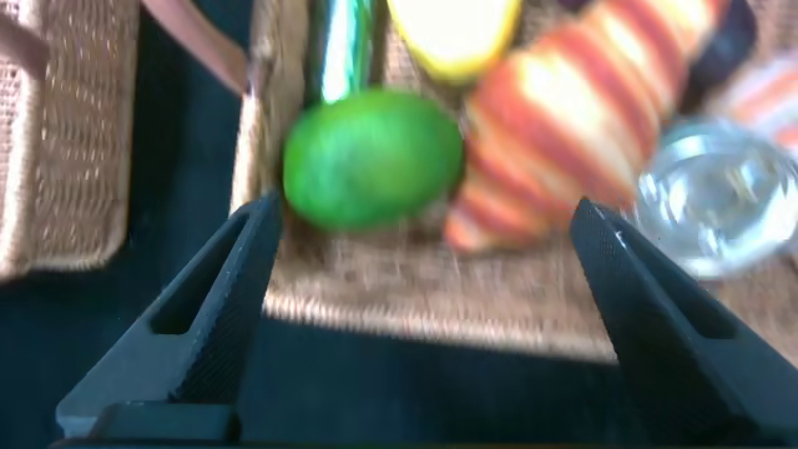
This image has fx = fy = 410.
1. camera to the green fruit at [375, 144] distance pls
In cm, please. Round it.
Depth: 16 cm.
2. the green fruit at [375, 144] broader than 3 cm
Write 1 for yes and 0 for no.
1
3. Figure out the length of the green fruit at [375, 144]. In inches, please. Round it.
My estimate is 3 in.
